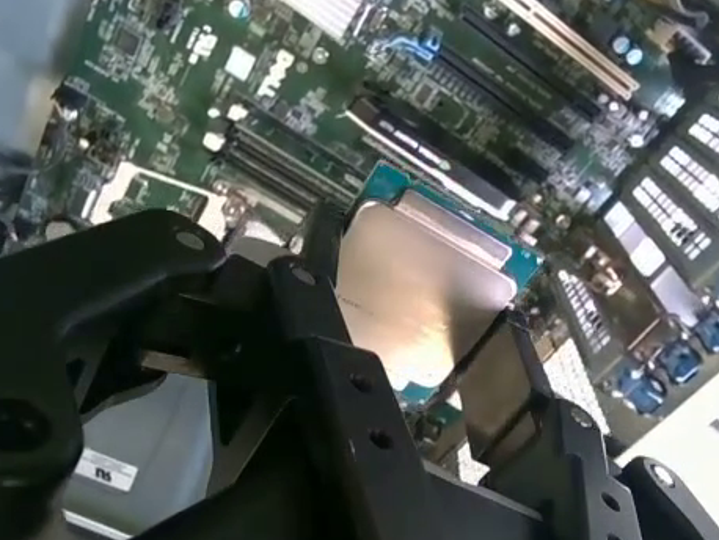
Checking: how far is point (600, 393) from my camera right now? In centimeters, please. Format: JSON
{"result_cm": 29.8}
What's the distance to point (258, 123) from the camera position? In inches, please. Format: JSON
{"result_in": 13.6}
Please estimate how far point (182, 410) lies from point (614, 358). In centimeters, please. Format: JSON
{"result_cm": 25.5}
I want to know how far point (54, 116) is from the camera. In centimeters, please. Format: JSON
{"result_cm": 35.4}
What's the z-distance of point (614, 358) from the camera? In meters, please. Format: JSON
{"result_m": 0.280}
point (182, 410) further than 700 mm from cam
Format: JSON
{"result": false}
